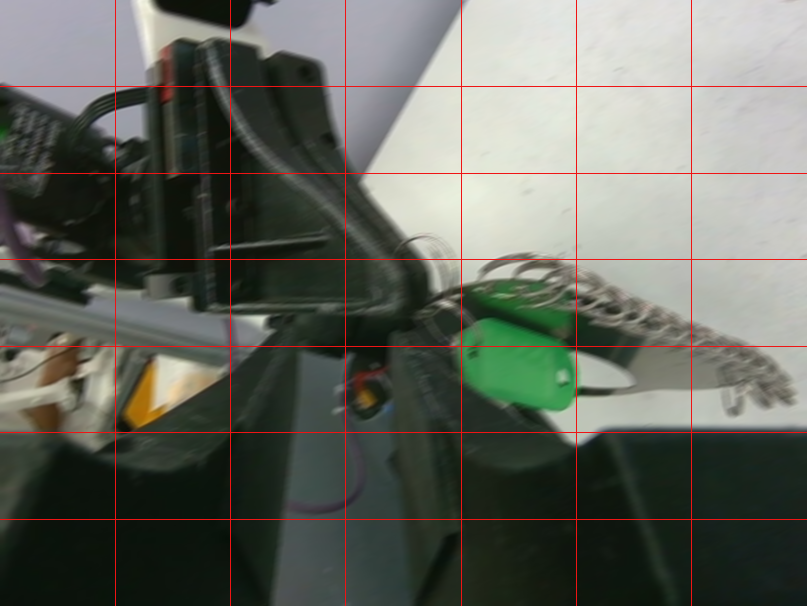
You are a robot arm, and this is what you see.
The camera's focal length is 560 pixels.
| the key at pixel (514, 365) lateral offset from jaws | 4.7 cm to the right. |
